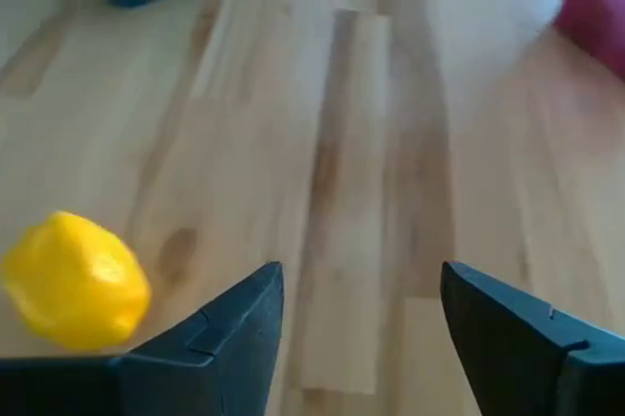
Q1. please estimate depth for the lemon
A1. 14.5 cm

Q2. I'd like to know the width of the lemon.
A2. 5.9 cm

